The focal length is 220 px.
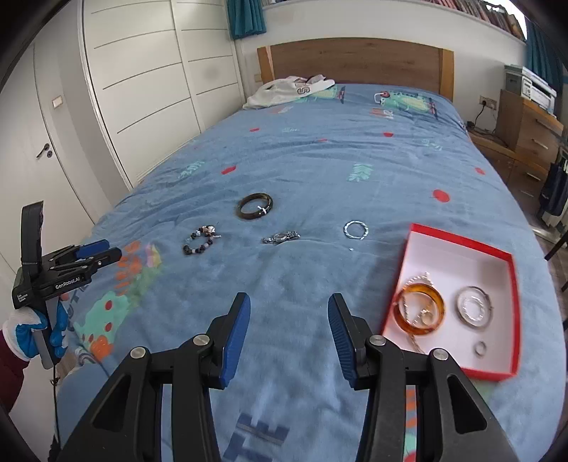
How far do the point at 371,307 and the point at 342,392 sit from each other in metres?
0.113

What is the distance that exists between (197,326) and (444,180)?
0.620 metres

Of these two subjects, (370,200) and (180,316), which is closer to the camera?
(180,316)

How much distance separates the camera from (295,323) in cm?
25.8

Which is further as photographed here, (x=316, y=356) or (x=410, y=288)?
(x=410, y=288)

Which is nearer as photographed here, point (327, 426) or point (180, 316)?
point (327, 426)

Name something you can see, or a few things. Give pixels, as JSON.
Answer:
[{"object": "silver bracelet", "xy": [474, 307]}, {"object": "amber bangle", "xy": [420, 312]}, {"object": "beaded bracelet", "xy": [198, 244]}, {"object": "small ring", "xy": [480, 348]}, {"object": "red box", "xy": [508, 312]}]

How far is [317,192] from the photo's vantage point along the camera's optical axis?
44.0 cm

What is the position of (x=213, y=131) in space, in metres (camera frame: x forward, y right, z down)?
(0.996, -0.401, -0.583)

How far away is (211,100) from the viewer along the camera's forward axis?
1403 mm

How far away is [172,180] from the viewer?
2.066 ft

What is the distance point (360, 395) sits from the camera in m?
0.186

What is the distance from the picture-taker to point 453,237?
0.276 m

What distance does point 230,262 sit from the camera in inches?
13.68

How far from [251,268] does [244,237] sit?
0.071 metres

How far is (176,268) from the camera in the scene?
0.355 meters

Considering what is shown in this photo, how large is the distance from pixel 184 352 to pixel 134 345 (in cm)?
31.3

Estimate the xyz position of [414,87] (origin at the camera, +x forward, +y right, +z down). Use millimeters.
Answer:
(1090, 909, -1122)
